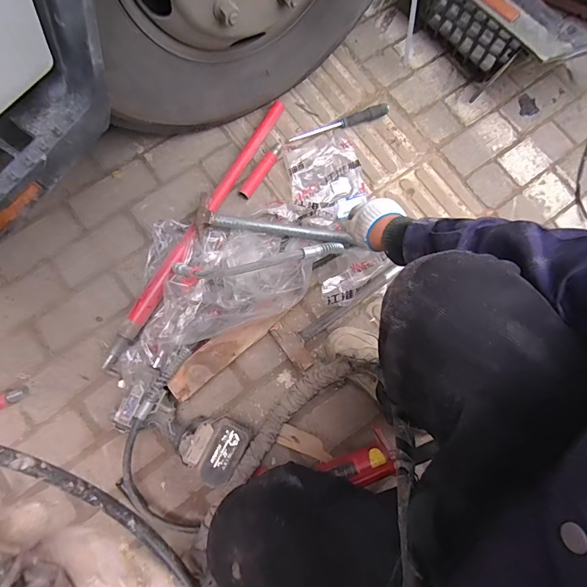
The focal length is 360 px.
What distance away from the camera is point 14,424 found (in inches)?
28.83

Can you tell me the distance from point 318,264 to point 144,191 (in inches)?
17.44

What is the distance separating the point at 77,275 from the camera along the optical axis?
2.615 feet

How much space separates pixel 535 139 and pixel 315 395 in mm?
824

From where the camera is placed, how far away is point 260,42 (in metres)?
0.699

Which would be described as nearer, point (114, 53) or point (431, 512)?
point (431, 512)

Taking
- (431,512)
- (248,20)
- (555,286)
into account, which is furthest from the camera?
(248,20)

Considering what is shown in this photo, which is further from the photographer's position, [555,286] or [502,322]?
[555,286]

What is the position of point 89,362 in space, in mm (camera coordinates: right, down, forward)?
(-433, 146, 767)

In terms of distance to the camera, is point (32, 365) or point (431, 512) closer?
point (431, 512)

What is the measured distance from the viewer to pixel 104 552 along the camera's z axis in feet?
0.505

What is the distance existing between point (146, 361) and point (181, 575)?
0.379 m

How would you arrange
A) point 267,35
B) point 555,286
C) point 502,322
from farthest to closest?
point 267,35 → point 555,286 → point 502,322

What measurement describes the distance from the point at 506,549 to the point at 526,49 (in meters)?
0.915

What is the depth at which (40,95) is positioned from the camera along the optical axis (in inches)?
14.53

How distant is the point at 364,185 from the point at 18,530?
831 millimetres

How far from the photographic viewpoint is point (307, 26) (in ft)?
2.416

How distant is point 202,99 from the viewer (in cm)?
73.8

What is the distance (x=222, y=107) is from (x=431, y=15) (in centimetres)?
58.7

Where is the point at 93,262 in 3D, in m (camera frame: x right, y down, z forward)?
(-0.445, -0.069, 0.805)

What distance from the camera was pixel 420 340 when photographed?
0.298m

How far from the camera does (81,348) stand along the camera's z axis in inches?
30.31

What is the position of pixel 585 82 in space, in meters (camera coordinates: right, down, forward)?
(0.749, -0.543, 0.930)
